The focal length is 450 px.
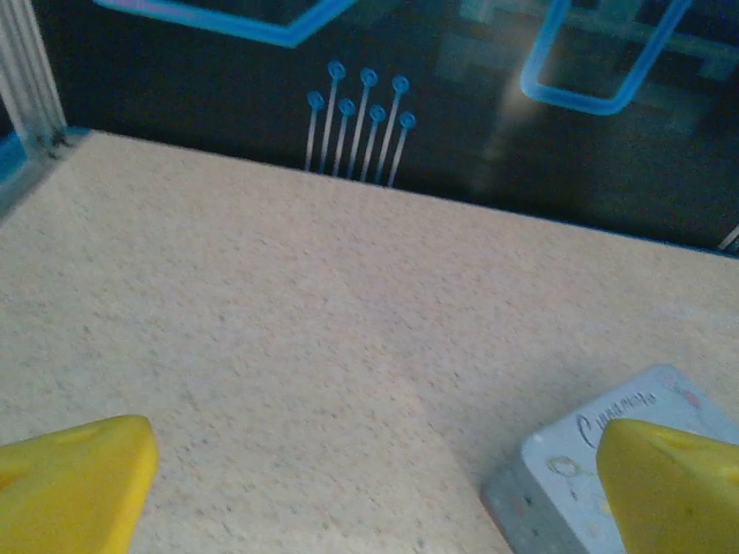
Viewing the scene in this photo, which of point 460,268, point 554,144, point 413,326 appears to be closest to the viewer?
point 413,326

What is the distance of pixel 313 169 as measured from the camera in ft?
1.938

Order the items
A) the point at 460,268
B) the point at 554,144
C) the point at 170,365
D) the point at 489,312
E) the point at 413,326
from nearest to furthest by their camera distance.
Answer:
the point at 170,365 → the point at 413,326 → the point at 489,312 → the point at 460,268 → the point at 554,144

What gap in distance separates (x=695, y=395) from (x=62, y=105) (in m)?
0.718

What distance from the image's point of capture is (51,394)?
31.5 cm

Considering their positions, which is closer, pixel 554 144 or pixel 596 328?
pixel 596 328

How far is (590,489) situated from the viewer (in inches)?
10.48

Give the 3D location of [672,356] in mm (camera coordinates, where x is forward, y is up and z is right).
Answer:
(471, -84, 321)

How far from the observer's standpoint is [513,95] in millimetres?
515

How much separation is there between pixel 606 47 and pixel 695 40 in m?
0.090

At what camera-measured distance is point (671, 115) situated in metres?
0.524

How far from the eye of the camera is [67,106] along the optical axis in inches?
21.42

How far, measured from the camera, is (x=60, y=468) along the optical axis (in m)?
0.069

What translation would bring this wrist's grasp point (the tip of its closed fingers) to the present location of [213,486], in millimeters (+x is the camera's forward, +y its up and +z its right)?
(202, -105, -105)

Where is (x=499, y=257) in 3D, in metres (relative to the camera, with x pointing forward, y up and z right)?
(0.527, 0.022, 0.152)

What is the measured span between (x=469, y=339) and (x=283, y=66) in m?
0.360

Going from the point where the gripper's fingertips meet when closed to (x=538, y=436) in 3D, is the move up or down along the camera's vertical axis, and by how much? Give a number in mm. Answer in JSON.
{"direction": "down", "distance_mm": 68}

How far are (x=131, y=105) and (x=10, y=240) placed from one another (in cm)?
22.5

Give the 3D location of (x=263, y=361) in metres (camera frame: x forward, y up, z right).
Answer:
(0.368, -0.070, -0.086)

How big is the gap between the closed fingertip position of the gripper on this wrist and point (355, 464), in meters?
0.253

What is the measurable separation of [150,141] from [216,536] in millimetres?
483

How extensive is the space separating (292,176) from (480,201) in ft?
0.840

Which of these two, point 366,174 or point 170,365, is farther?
point 366,174

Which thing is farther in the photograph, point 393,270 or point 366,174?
point 366,174

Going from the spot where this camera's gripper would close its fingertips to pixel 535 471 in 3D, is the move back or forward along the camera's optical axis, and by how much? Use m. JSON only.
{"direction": "forward", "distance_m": 0.174}

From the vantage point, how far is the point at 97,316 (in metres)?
0.366

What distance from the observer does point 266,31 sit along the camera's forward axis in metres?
0.477
